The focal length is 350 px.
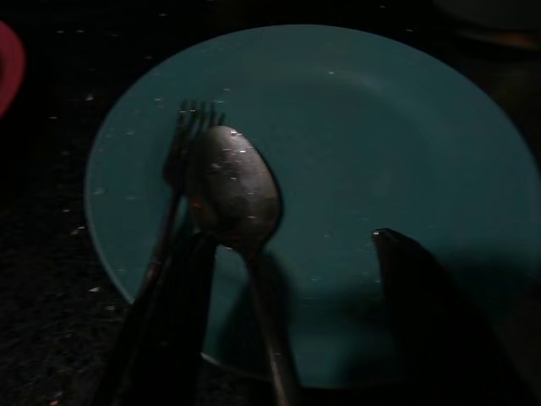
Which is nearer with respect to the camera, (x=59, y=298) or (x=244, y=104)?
(x=59, y=298)

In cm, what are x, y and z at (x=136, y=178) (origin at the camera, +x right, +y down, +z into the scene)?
(-6.4, -1.0, 16.0)

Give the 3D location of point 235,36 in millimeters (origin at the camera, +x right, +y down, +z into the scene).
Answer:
(-23, -100, 210)

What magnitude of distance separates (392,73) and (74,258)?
19.7cm

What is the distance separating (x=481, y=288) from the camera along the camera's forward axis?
5.21 inches

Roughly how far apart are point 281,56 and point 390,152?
89 millimetres

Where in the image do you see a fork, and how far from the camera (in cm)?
[173,182], 16.1 cm

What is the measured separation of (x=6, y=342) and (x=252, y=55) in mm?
187

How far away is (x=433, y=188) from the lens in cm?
17.1

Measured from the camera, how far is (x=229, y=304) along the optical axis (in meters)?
0.13

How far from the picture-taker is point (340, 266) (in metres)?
0.15

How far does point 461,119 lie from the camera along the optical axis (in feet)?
0.59

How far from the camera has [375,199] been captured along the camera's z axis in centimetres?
17.0

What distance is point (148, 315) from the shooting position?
67 mm

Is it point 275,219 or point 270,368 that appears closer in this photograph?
point 270,368

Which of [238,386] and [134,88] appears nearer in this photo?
[238,386]

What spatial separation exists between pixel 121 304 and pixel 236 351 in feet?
0.19

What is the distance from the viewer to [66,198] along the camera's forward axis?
173 mm

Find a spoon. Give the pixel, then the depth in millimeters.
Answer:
(236, 191), 158 millimeters
